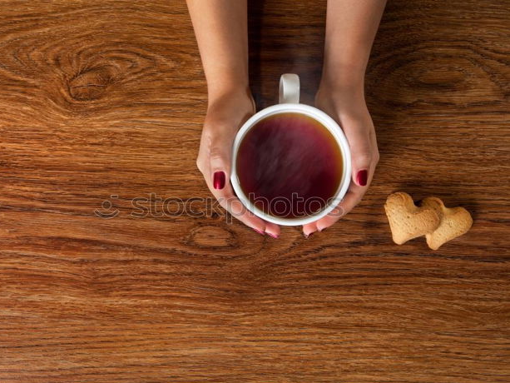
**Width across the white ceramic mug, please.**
around 0.104 m

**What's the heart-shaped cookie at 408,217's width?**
around 0.053 m

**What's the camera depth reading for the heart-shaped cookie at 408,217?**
around 0.763 m

